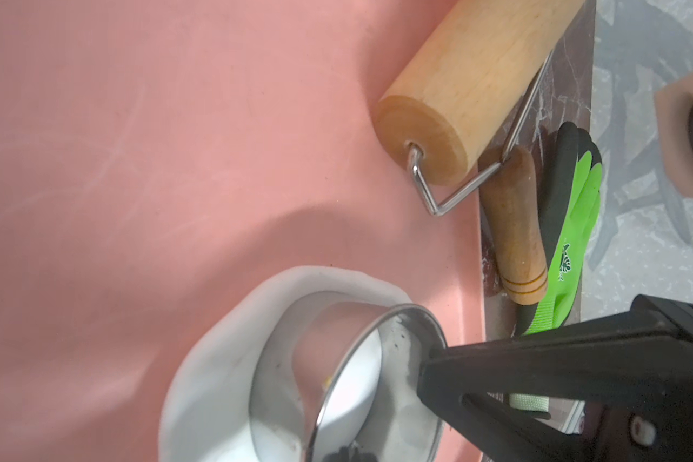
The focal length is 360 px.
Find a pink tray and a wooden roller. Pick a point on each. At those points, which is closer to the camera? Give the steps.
Pink tray: at (103, 140), depth ≈ 8.0 cm
Wooden roller: at (449, 100), depth ≈ 11.5 cm
Compare the depths: 8.0 < 11.5
Answer: pink tray
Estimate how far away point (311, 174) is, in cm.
12.3
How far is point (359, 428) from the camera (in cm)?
14.1
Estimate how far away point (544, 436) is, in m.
0.130
